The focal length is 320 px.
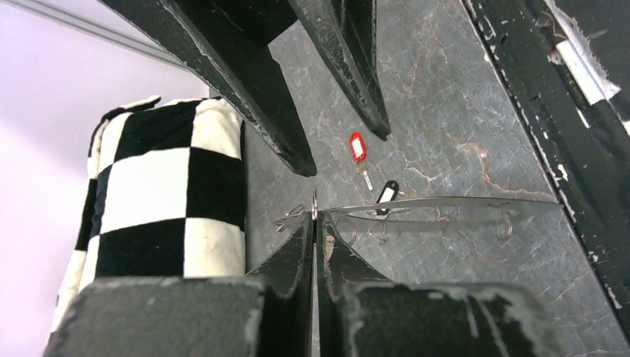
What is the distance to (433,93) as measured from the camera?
0.395 metres

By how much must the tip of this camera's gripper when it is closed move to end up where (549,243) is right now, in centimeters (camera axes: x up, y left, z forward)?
(-3.8, -20.6, 13.3)

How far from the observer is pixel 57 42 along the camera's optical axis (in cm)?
77.4

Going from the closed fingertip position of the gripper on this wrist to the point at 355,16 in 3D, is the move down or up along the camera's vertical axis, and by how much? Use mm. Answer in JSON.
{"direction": "up", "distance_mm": 82}

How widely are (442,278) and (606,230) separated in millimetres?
151

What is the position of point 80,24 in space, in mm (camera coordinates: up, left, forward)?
(398, 614, 815)

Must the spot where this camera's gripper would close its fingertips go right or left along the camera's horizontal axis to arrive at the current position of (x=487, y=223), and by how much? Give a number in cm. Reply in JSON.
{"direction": "right", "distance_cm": 17.2}

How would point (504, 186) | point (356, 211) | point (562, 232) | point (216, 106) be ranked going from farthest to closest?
point (216, 106)
point (356, 211)
point (504, 186)
point (562, 232)

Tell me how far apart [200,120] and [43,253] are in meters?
0.389

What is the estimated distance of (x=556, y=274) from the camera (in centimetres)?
27.6

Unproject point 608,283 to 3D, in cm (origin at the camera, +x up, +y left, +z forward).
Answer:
(-8.2, -22.7, 25.1)

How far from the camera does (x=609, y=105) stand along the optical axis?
0.871 feet

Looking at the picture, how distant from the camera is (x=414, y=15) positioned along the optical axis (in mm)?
435

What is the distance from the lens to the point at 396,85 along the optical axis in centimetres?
44.0

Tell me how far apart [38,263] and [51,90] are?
0.394m

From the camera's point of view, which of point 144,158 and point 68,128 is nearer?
point 144,158

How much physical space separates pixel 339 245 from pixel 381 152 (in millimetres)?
352

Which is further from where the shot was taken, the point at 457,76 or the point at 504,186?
the point at 457,76

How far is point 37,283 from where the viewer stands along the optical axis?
58.3 cm

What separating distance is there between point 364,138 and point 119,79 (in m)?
0.731

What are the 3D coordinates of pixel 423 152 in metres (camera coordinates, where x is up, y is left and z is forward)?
(0.033, -0.127, 0.391)

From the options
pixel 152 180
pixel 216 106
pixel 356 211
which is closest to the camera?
pixel 356 211

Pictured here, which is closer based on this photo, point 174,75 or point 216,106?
point 216,106

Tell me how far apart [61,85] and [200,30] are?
864mm

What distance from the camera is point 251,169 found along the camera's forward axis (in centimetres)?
70.3

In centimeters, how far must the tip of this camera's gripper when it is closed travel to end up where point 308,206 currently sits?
39.1

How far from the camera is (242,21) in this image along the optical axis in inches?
5.64
